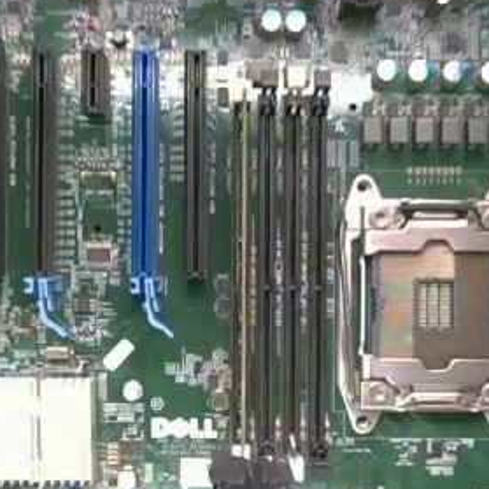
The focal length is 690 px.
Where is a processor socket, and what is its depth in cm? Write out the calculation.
Position in the image: (435, 302)
Opposite edges: (435, 200), (435, 411)
Span in pixels = 411 - 200 = 211 px
Actual span ≈ 8.3 cm
Depth = focal length × actual span / span in pixels = 690 × 8.3 / 211 = 27.1 cm
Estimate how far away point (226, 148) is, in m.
0.279
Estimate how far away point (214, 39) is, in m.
0.281
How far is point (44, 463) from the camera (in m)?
0.271
